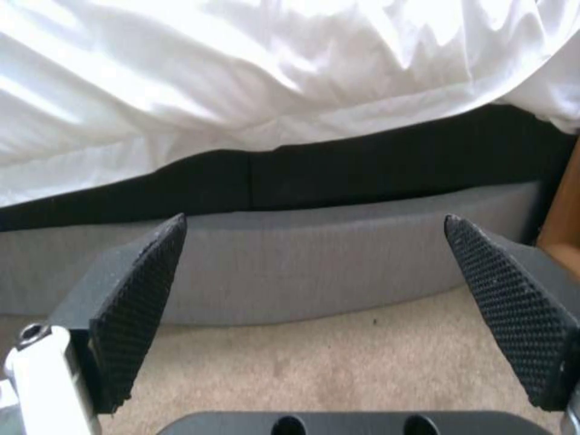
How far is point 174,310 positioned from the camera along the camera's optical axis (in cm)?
58.6

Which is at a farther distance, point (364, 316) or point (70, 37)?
point (364, 316)

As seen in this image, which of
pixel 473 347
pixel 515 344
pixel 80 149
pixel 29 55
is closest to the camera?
pixel 515 344

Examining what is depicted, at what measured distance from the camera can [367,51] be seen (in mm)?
408

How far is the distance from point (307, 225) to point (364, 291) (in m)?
0.185

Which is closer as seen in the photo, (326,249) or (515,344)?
(515,344)

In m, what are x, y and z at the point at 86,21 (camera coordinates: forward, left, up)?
(0.323, 0.231, 0.165)

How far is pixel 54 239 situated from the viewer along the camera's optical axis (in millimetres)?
524

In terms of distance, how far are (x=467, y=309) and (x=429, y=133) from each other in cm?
33.1

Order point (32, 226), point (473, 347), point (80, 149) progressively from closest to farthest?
point (80, 149)
point (32, 226)
point (473, 347)

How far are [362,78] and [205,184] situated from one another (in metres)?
0.287

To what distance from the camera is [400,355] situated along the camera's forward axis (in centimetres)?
58.0

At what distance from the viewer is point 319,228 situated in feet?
1.794

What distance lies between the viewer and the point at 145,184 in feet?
1.602

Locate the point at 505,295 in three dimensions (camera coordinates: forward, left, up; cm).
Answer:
(9.0, -6.6, -1.8)

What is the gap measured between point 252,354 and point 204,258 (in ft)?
0.549

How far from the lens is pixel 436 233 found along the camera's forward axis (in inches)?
24.18

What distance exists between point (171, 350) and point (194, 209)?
0.709ft

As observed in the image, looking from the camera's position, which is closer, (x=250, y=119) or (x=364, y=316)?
(x=250, y=119)

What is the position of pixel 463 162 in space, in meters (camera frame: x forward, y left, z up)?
(0.598, -0.353, 0.086)

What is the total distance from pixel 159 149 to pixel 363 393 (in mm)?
454

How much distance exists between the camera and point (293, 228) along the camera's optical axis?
0.540 meters

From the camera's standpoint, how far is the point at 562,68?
0.549 meters
